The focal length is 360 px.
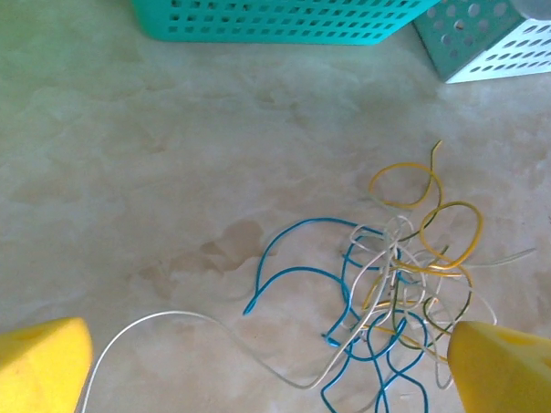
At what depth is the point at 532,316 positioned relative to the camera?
267 millimetres

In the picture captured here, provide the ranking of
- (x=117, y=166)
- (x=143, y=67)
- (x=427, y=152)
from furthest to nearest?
(x=427, y=152)
(x=143, y=67)
(x=117, y=166)

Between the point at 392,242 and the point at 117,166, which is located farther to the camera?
the point at 392,242

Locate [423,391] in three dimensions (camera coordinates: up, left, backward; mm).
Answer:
(-115, -92, -223)

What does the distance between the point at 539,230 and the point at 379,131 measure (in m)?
0.159

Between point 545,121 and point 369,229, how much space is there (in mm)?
237

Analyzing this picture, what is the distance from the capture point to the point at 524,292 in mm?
272

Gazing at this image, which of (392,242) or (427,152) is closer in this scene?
(392,242)

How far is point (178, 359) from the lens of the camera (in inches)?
7.38

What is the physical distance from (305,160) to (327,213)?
4.1 centimetres

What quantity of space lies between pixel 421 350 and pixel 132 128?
23.1 centimetres

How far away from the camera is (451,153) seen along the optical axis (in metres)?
0.295

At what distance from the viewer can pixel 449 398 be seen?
22.6cm

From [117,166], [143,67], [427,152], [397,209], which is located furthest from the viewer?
[427,152]

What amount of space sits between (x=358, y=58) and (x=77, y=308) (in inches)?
10.66

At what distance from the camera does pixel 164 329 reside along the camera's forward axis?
190mm

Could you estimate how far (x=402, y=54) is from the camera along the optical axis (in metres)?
0.315

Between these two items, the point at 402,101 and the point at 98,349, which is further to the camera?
the point at 402,101

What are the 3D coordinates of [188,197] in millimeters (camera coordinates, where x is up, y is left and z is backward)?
(6, 53, -217)

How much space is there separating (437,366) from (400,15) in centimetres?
24.2

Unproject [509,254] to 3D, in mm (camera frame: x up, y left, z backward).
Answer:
(-37, -181, -280)

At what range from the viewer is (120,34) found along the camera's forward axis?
238 millimetres

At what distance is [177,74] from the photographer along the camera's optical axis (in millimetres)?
241
